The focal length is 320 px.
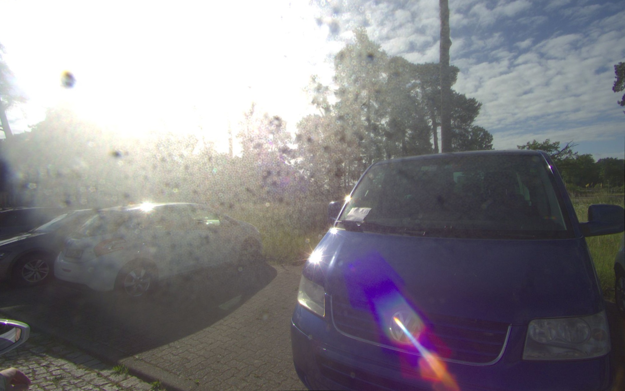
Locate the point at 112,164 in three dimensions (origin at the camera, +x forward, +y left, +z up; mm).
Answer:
(22774, 14261, 2515)

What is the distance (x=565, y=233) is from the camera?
6.31 ft

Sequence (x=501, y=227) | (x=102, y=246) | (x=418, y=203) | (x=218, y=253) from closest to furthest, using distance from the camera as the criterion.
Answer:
(x=501, y=227) → (x=418, y=203) → (x=102, y=246) → (x=218, y=253)

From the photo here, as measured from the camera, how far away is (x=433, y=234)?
2224 millimetres

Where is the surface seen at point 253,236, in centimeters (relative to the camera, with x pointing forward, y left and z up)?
(723, 134, -76)

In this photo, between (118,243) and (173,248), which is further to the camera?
(173,248)

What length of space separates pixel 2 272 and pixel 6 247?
16.9 inches

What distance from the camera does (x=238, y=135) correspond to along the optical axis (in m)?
63.7

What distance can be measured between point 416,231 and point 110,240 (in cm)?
456

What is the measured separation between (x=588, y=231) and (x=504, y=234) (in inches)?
23.6

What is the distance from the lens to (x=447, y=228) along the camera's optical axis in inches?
86.6

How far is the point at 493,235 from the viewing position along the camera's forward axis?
2.02 meters

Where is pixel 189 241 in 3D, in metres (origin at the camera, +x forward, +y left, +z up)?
(5.80, 2.24, -0.70)

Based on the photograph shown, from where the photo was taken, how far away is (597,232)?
2062 mm

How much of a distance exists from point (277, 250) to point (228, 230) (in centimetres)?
140

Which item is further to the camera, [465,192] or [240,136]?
[240,136]

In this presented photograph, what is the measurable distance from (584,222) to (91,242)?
5771 mm

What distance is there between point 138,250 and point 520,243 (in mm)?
5079

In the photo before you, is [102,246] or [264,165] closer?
[102,246]

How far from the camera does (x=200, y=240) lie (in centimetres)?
598

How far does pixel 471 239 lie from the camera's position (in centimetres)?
203

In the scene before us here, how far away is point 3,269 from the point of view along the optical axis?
19.1 feet

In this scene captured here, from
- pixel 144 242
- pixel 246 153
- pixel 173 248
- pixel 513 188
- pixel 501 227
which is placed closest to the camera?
pixel 501 227
